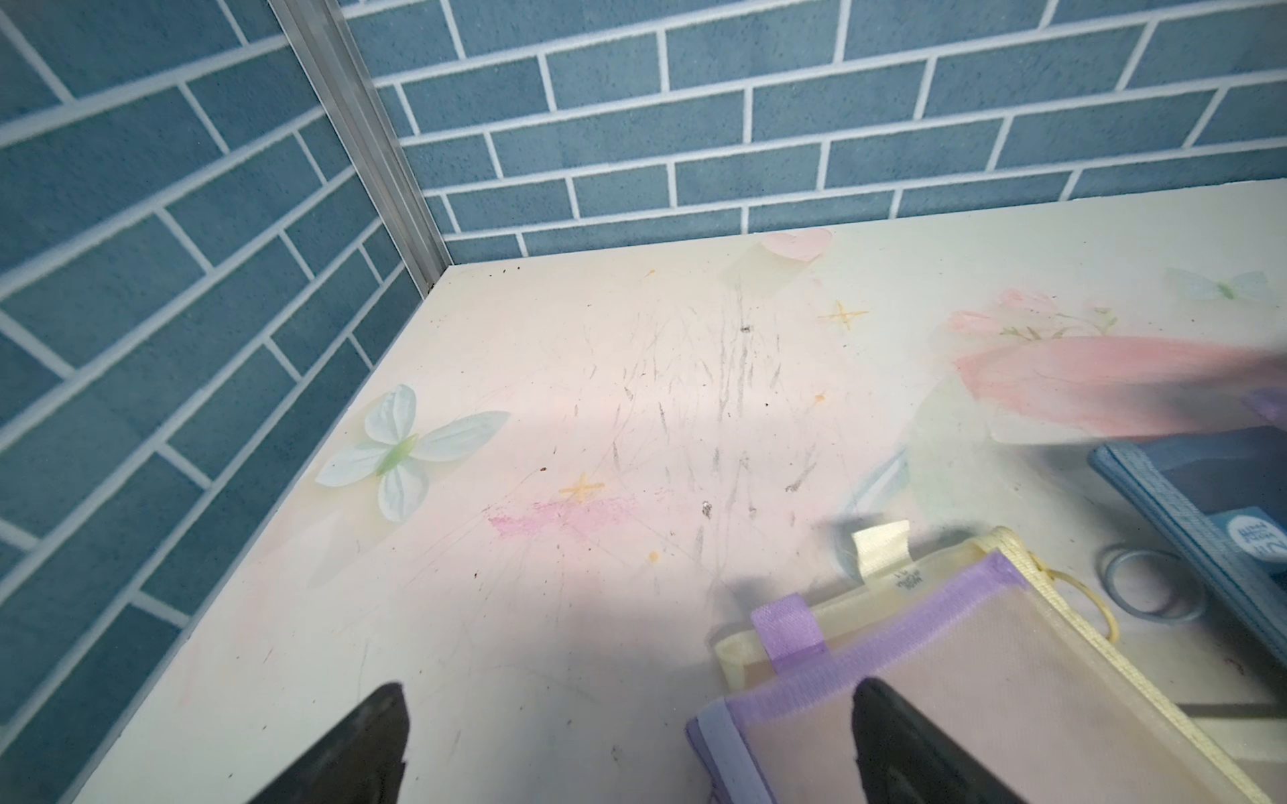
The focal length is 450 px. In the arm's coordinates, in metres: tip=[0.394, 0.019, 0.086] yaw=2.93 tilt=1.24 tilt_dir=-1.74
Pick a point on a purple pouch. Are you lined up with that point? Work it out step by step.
Purple pouch: pixel (976, 695)
Spot straight below the gripper: (660, 765)
Offset right in the picture ≈ 0.106 m
Offset up in the picture ≈ 0.015 m
Picture right, in the arm's axes = (cos(yaw), sin(yaw)) = (cos(2.93), sin(2.93)) = (-0.978, 0.210)
Picture up, in the arm's axes = (-sin(yaw), cos(yaw)) = (-0.210, -0.978)
Move = offset right × picture right + offset up × picture up = 0.106 × (-0.978, 0.210) + 0.015 × (-0.210, -0.978) = (-0.107, 0.008) m
Goal = tip + move = (0.394, 0.019) + (-0.107, 0.008) = (0.287, 0.027) m
Length of the move = √((-0.107)² + 0.008²) = 0.107 m
Lined up (within 0.02 m)? 0.107 ≥ 0.02, so no
